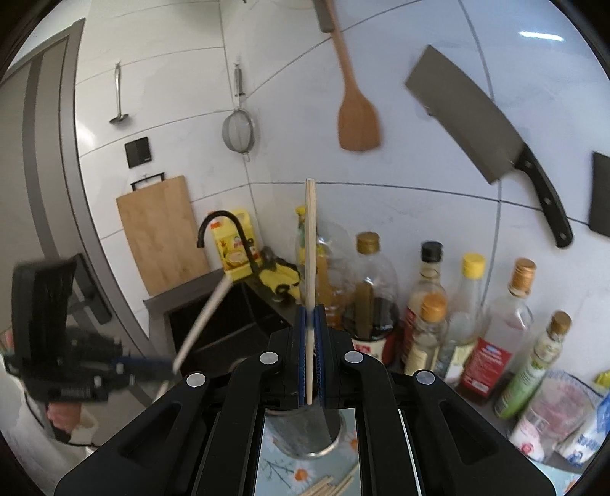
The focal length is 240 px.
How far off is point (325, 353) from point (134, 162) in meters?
0.828

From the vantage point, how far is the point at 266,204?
0.784m

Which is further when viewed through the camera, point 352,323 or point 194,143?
point 194,143

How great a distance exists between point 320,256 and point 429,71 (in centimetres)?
33.6

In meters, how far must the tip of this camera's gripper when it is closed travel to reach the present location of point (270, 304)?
0.562

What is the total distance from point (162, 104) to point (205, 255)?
0.577 metres

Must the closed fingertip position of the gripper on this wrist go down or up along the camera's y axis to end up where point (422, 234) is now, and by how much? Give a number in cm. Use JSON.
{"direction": "up", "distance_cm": 6.8}

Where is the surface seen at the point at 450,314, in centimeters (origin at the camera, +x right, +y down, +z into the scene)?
(20.0, 8.3, 26.8)

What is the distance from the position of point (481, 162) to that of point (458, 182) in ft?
0.160

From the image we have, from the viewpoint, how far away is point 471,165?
0.763 ft

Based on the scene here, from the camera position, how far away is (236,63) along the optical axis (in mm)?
583

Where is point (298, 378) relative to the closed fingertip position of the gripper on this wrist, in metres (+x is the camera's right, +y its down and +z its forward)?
(-0.003, 0.008, -0.054)

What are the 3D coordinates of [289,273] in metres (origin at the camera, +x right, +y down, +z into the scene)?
(-0.045, 0.061, 0.728)

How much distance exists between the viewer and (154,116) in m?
0.576

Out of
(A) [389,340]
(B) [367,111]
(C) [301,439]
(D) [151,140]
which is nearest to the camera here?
(C) [301,439]

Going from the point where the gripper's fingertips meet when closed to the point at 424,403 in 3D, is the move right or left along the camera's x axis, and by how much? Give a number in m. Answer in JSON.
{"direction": "right", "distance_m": 0.037}

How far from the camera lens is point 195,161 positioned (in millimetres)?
711

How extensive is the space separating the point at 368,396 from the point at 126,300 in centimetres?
92.8

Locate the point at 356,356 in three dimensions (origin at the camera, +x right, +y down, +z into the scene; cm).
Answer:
(2.0, 3.9, 8.3)

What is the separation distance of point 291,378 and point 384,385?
0.107ft

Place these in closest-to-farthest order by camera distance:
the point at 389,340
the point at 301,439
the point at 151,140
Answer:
the point at 301,439, the point at 389,340, the point at 151,140

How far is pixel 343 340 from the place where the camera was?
96 millimetres

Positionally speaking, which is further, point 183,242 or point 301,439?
point 183,242

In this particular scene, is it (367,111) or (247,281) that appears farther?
(247,281)

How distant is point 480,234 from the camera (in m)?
0.256

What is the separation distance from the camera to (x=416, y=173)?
310 mm

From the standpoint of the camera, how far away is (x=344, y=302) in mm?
428
